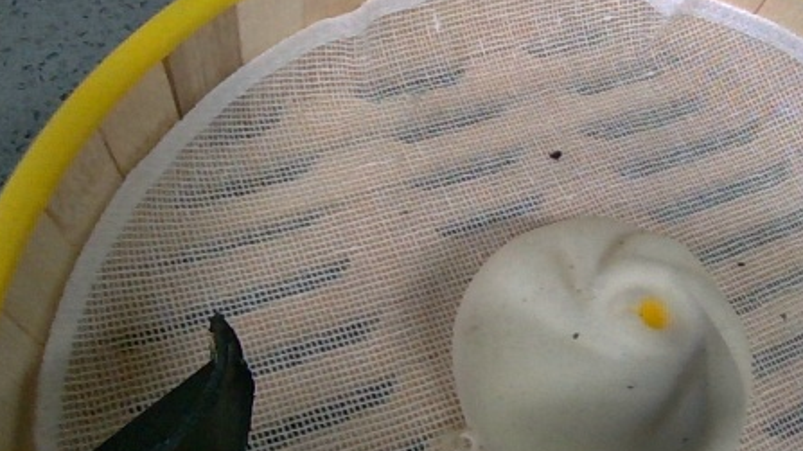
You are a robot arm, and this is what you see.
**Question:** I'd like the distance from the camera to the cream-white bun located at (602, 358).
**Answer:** Approx. 4.6 inches

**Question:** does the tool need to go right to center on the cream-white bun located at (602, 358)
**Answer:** Yes

